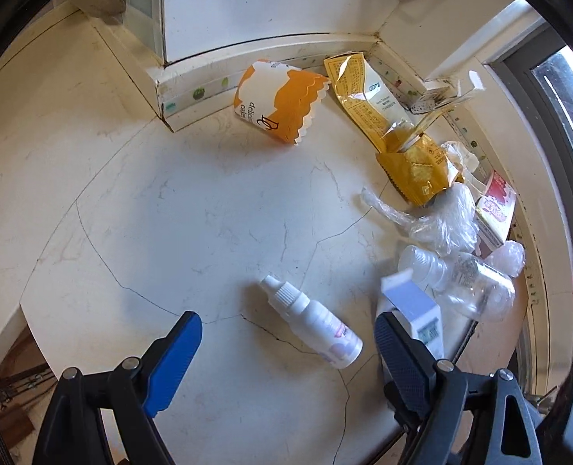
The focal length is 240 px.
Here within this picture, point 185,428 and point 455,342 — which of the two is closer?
point 185,428

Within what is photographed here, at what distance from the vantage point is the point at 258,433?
0.12 m

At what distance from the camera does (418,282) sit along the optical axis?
0.526ft

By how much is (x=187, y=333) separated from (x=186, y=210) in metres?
0.08

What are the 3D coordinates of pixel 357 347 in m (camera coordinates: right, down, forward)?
(0.043, 0.067, 0.127)

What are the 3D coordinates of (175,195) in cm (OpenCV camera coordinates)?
(-7.3, -2.5, 14.6)

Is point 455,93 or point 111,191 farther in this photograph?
point 455,93

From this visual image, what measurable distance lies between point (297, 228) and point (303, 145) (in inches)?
2.78

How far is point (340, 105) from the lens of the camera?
211 millimetres

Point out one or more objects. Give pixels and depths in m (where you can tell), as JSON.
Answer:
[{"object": "orange paper cup", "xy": [279, 103], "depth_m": 0.135}, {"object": "clear bottle", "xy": [466, 283]}, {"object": "small white dropper bottle", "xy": [314, 322], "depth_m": 0.127}, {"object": "red box", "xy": [496, 214]}]

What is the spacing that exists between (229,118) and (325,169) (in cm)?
8.6

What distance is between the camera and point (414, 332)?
12.8 cm

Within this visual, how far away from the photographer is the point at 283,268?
0.15 m

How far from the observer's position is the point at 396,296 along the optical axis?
0.472 feet

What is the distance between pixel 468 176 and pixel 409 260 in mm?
136

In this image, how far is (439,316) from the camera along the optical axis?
5.31 inches

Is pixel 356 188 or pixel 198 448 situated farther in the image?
pixel 356 188

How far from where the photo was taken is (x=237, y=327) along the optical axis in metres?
0.14
